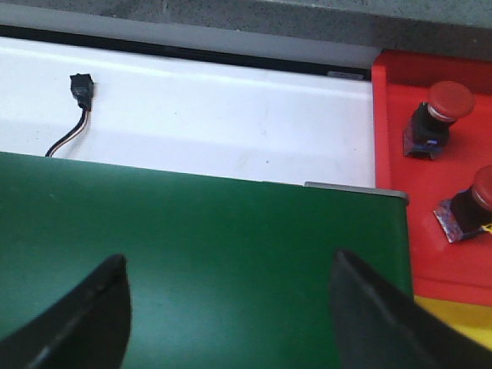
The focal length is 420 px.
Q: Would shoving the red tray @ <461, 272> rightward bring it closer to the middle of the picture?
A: no
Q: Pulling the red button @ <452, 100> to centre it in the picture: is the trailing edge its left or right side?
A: right
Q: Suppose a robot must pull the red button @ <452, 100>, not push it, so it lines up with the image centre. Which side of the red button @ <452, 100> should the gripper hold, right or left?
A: left
